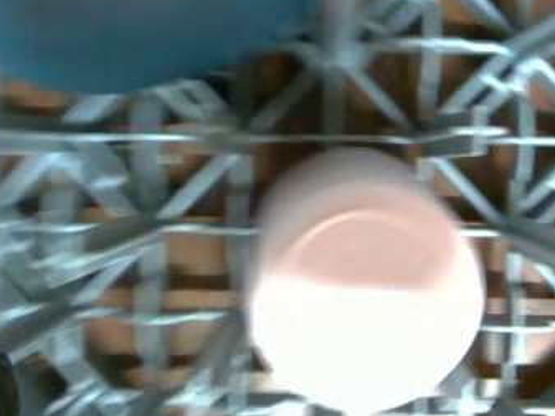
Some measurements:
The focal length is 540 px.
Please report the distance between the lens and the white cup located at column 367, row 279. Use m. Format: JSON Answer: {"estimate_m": 0.136}
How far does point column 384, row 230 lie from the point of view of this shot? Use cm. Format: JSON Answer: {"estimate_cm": 13.6}
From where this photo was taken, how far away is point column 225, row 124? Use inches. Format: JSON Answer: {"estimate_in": 8.8}
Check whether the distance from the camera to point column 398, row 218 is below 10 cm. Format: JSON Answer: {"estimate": false}
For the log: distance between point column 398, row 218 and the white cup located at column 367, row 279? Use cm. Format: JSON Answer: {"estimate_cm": 1.8}
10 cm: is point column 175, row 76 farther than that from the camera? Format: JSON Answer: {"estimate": true}
